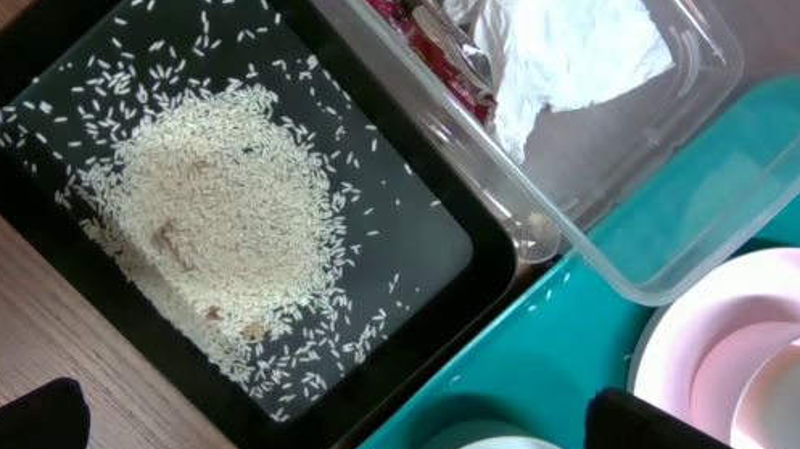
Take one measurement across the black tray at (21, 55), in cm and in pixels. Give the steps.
Physical span: about 20.4 cm
Edge pixels: (96, 307), (365, 68)
Span in pixels = sqrt((365 - 96)^2 + (307 - 68)^2) = 360 px
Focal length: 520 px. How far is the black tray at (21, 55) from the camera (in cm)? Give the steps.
Depth = focal length * physical span / span in pixels = 520 * 20.4 / 360 = 29.5 cm
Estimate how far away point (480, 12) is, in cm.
27.6
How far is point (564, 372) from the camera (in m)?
0.339
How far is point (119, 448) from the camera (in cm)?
32.0
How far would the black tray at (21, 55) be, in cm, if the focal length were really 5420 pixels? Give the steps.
Depth = focal length * physical span / span in pixels = 5420 * 20.4 / 360 = 307.1 cm
